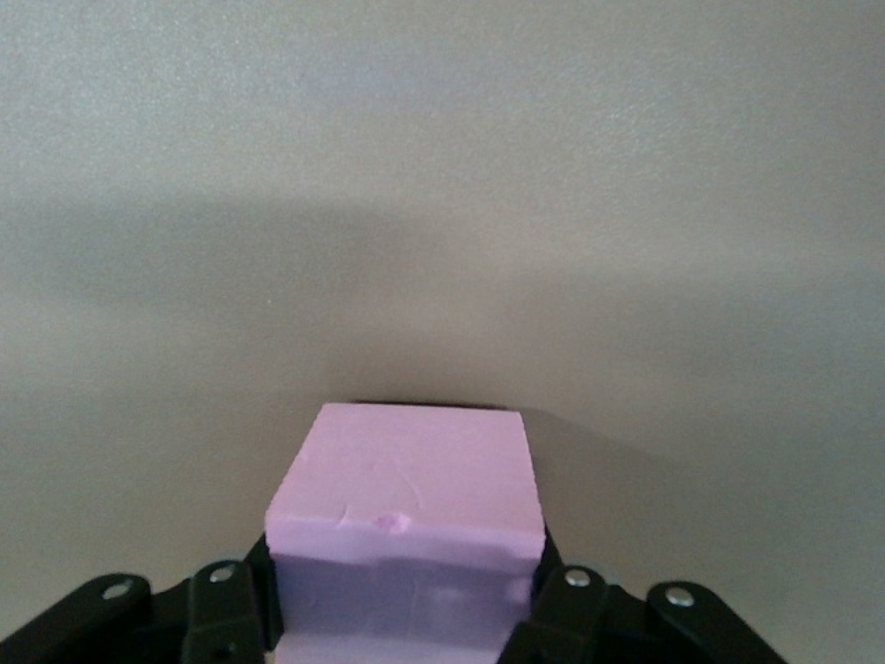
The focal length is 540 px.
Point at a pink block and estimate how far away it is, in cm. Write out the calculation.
Position in the image: (407, 522)
Edge pixels: (267, 533), (544, 533)
Span in the image = 544 - 267 = 277 px
Physical span ≈ 6.1 cm
Distance from the camera = focal length * physical span / span in the image = 540 * 6.1 / 277 = 11.9 cm
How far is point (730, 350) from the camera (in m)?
0.169
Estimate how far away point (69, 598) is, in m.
0.102
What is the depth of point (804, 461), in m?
0.178
